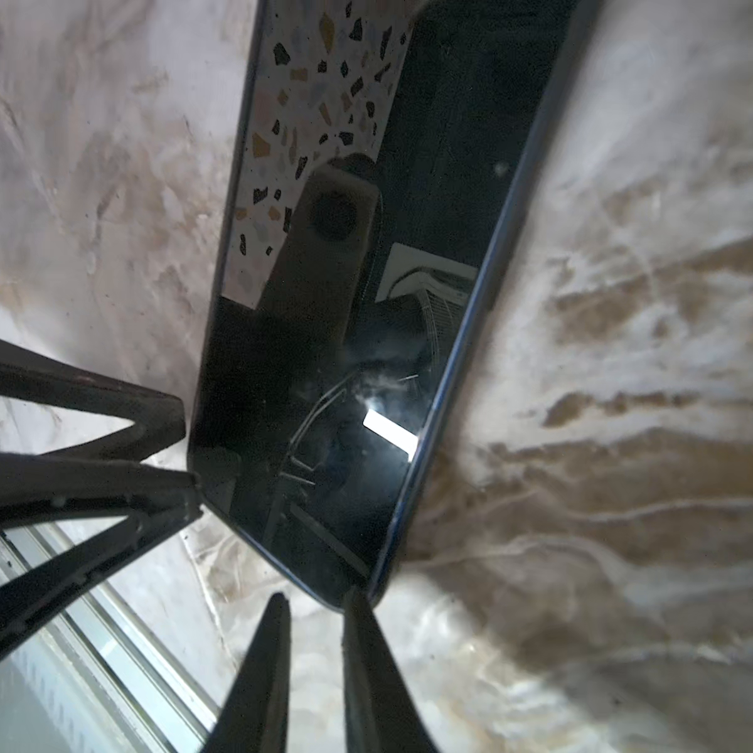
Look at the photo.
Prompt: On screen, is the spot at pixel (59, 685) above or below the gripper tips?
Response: Below.

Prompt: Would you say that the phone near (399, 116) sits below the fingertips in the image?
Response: No.

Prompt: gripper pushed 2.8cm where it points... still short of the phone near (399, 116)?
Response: Yes.

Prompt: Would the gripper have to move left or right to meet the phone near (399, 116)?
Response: right

